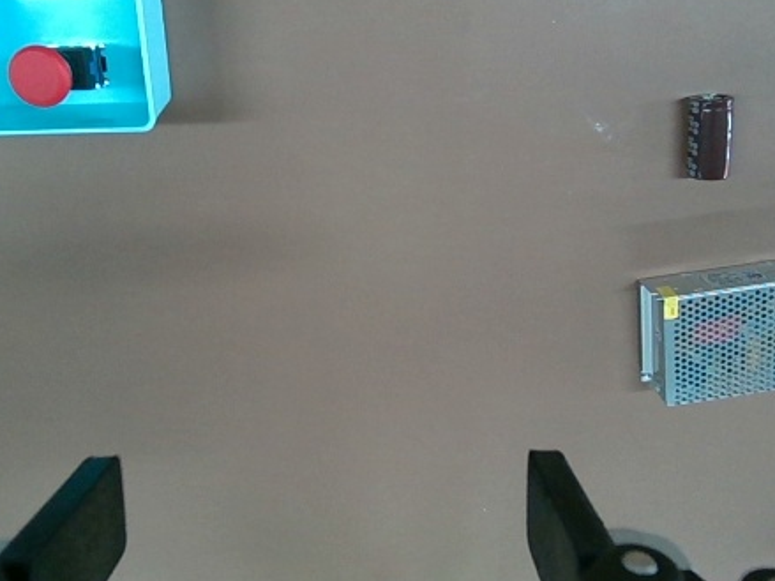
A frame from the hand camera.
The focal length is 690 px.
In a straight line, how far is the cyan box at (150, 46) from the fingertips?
35.0 centimetres from the fingertips.
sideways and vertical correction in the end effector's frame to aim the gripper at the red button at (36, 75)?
It's 19.6 centimetres left and 12.3 centimetres up in the gripper's frame.
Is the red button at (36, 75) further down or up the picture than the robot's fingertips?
In the picture, the red button at (36, 75) appears further up.
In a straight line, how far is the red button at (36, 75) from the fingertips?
35.1 centimetres from the fingertips.
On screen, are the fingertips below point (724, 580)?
No.
